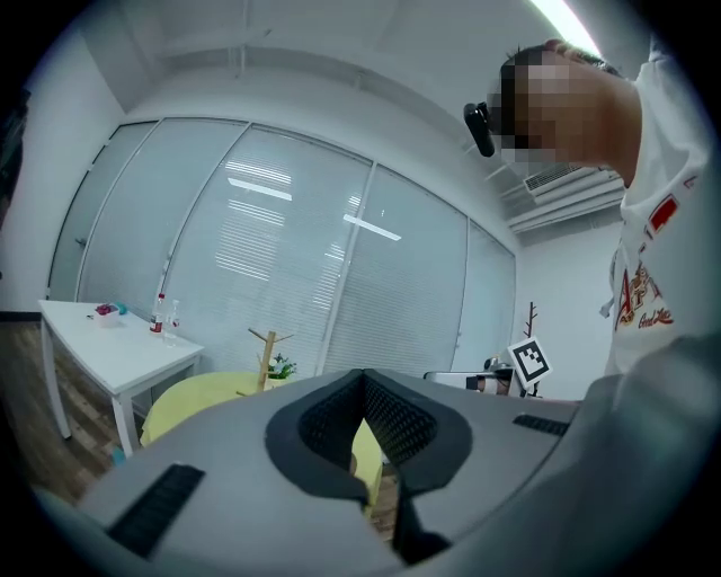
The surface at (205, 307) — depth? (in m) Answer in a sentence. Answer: The depth is 0.78 metres.
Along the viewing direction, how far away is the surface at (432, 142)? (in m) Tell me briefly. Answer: 1.46 metres from the camera.
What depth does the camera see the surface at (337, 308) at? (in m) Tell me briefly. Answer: Close to 1.01 metres.
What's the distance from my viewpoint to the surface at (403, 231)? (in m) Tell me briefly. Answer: 1.22 metres.
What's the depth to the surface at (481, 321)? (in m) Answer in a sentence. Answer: Its depth is about 1.42 metres.
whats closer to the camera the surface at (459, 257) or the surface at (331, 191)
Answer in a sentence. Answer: The surface at (331, 191) sits closer.
